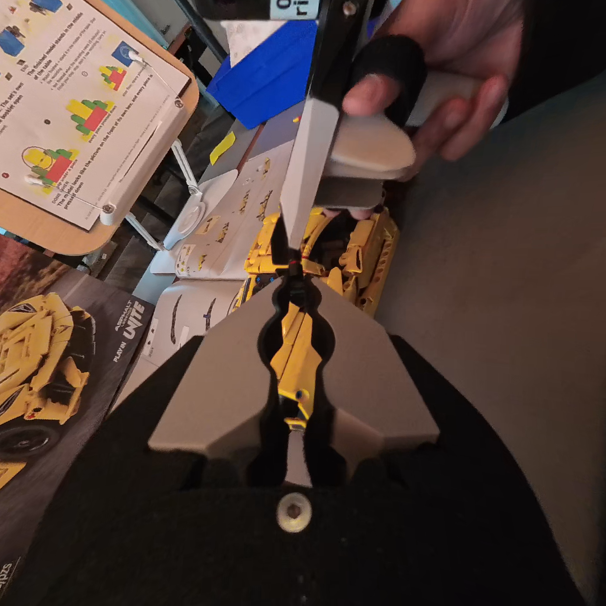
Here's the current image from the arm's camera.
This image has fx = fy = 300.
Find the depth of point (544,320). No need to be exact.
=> 16 cm
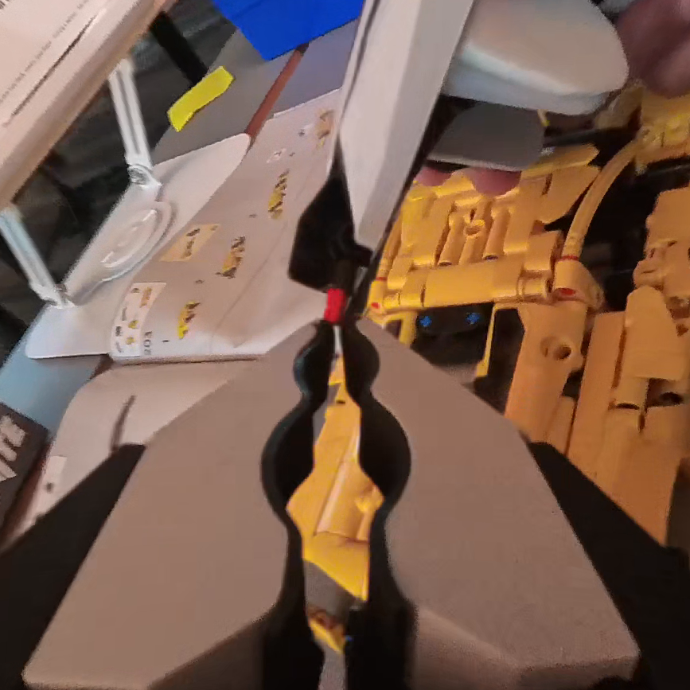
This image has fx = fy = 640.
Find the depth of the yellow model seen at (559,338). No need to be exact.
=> 17 cm
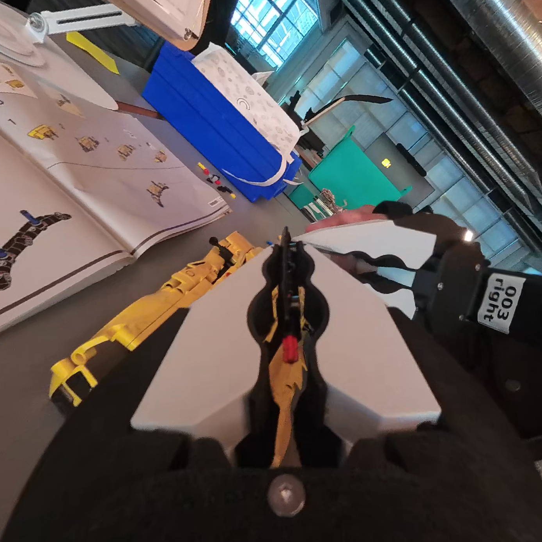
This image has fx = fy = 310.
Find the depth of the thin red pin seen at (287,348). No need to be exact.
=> 11 cm
